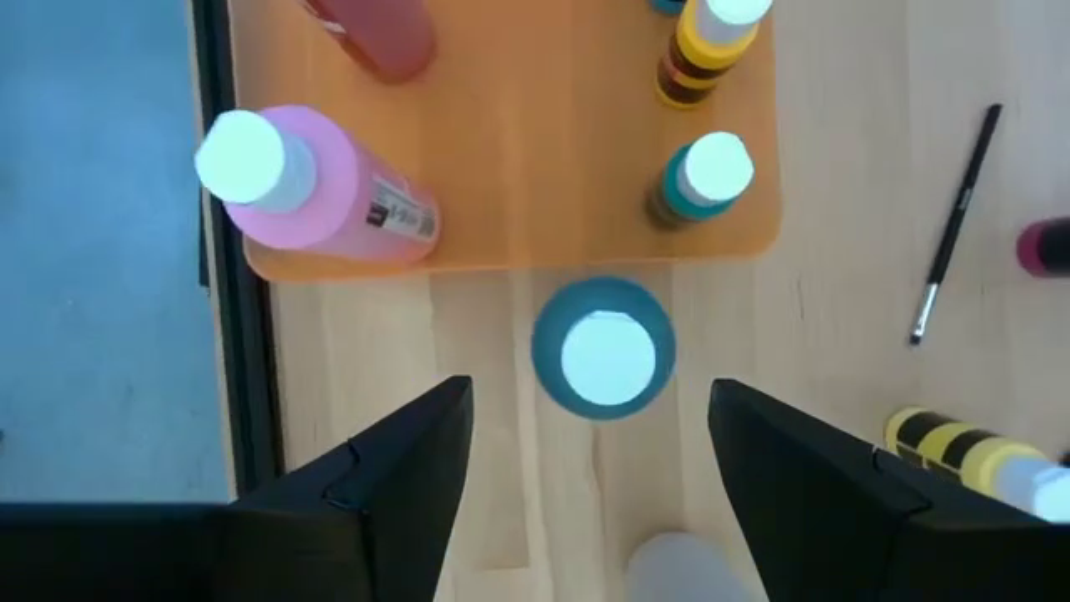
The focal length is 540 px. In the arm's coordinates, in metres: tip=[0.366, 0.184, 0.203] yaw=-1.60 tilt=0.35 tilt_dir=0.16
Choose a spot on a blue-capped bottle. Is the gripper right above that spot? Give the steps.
Blue-capped bottle: at (604, 348)
Going straight down, the gripper lands at: (587, 372)
Offset right in the image ~ 0.005 m
Offset up in the image ~ 0.006 m
Image right, in the arm's axes = (cos(yaw), sin(yaw)) = (cos(-1.60), sin(-1.60)) = (-0.029, -1.000)
Image up, in the arm's axes = (-sin(yaw), cos(yaw)) = (1.000, -0.029)
Move = offset right * image right + offset up * image up = 0.005 * (-0.029, -1.000) + 0.006 * (1.000, -0.029) = (0.006, -0.005) m
New position = tip + move = (0.366, 0.184) + (0.006, -0.005) = (0.372, 0.179) m
Length of the move = sqrt(0.006**2 + (-0.005)**2) = 0.008 m
Lined up (within 0.02 m)? 0.008 < 0.02, so yes
